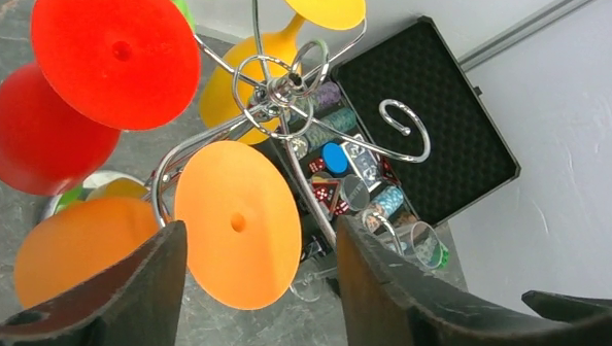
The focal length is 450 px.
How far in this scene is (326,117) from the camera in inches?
28.40

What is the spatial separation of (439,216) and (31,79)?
0.70m

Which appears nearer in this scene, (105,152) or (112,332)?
(112,332)

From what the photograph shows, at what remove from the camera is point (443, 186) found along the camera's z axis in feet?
2.67

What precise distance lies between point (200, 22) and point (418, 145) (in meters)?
0.43

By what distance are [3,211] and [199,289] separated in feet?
0.76

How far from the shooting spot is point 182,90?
202 millimetres

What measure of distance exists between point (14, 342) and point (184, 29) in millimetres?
190

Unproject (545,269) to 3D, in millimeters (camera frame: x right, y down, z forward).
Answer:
(440, 178, 859)

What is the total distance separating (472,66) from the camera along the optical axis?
0.98m

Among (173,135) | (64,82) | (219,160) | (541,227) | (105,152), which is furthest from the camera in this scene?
(541,227)

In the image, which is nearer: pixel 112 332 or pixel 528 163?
pixel 112 332

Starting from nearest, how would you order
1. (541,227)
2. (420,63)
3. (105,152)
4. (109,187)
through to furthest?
(105,152) → (109,187) → (420,63) → (541,227)

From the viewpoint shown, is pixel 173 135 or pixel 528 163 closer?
pixel 173 135

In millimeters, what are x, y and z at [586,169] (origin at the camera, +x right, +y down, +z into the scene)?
(493, -7, 824)

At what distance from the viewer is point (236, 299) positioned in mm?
182

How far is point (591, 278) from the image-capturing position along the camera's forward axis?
0.85 metres

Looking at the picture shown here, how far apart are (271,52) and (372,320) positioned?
0.30m

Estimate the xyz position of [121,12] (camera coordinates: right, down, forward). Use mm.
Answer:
(-83, -72, 191)

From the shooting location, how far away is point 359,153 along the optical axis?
0.74 m

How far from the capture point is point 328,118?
71.5cm

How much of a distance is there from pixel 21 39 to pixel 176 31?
411 millimetres

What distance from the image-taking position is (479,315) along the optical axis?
7.0cm
